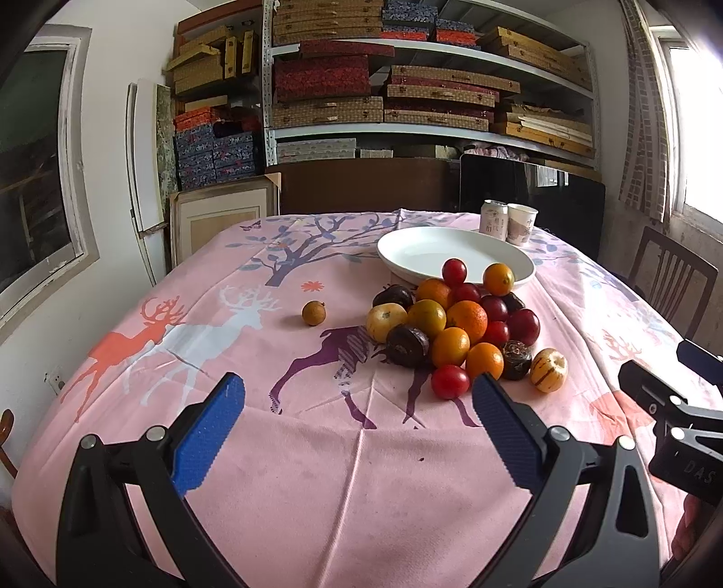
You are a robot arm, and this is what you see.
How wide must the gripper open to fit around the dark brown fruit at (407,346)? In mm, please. Approximately 38 millimeters.
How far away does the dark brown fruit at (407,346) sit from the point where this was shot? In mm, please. 236 millimeters.
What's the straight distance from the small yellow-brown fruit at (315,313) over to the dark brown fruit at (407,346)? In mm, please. Straight line: 113 millimeters.
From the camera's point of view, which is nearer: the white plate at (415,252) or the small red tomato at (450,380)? The small red tomato, by the look of it.
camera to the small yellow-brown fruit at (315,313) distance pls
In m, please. Estimated at 0.301 meters.
